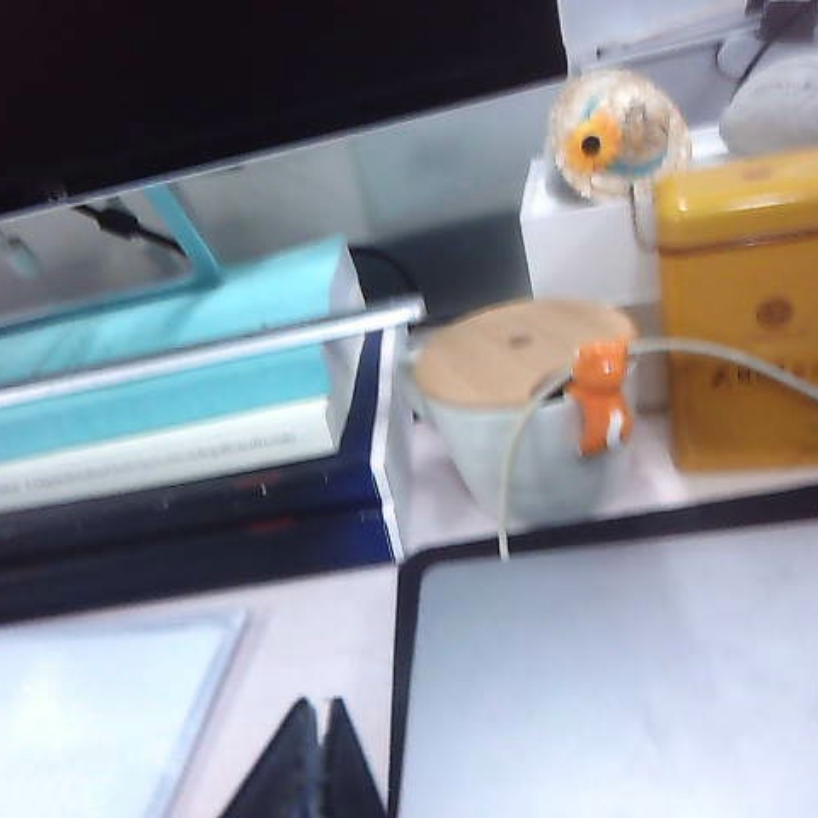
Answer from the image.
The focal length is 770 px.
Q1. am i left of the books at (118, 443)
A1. Nope

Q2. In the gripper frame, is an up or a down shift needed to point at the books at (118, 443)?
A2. Down

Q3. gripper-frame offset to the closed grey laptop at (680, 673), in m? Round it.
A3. 0.10 m to the right; 0.12 m down; 0.10 m forward

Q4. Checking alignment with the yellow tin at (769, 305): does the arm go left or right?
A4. Right

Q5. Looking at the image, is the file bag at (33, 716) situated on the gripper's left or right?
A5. Left

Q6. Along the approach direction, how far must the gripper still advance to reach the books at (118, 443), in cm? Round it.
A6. 26 cm

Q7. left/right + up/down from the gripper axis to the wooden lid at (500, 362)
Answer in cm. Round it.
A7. 5 cm to the right; 8 cm down

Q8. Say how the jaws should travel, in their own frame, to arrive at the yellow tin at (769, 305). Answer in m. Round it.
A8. 0.16 m to the right; 0.05 m down; 0.24 m forward

